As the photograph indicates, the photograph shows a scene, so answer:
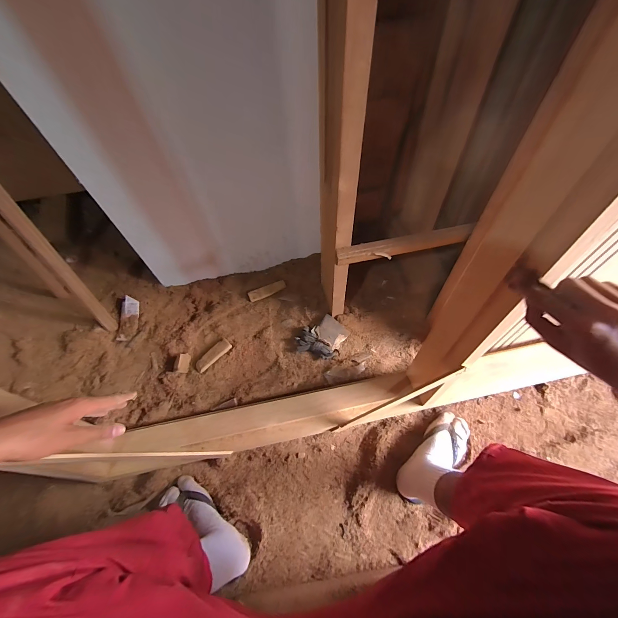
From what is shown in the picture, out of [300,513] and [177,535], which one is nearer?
[177,535]

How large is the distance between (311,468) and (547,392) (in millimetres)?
732

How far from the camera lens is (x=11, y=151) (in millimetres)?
782

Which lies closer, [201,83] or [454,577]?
[454,577]

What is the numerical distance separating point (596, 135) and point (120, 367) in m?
1.06

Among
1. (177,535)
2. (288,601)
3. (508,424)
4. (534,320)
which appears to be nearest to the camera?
(534,320)

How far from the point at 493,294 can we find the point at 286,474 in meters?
0.63

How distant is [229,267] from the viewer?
0.91 m

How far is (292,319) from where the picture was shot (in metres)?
0.85

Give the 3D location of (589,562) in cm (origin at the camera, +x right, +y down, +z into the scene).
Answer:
(28.6, 25.9, 27.4)

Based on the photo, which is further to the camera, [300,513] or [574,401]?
[574,401]

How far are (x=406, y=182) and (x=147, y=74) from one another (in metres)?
0.67

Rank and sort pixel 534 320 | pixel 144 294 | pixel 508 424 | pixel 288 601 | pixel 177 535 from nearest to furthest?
pixel 534 320
pixel 177 535
pixel 288 601
pixel 508 424
pixel 144 294

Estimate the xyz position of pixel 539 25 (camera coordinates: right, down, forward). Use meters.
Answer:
(0.422, -0.519, 0.490)

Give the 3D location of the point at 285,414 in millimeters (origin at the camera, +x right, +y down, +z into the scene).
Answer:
(-61, 278, 706)

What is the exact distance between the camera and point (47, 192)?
935 millimetres

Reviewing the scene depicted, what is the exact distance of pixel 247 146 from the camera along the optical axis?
2.027ft

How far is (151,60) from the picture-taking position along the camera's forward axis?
1.468 feet

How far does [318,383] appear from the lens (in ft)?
2.63

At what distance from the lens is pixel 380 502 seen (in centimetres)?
68.0

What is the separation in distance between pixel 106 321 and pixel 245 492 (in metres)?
0.66

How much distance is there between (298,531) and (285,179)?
2.864 feet

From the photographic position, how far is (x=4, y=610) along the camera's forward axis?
0.879 ft
